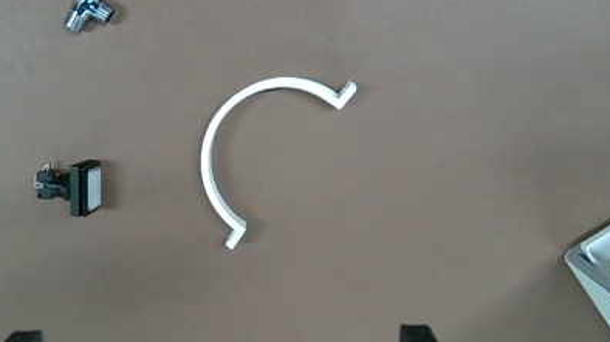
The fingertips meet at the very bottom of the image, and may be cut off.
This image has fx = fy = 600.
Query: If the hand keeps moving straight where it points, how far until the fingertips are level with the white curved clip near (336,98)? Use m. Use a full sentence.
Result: The approach depth from the fingertips to the white curved clip near (336,98) is about 0.402m.
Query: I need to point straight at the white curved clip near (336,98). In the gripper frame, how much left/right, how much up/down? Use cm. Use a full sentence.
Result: The alignment correction needed for the white curved clip near (336,98) in the end effector's frame is 7.8cm right and 4.1cm up.
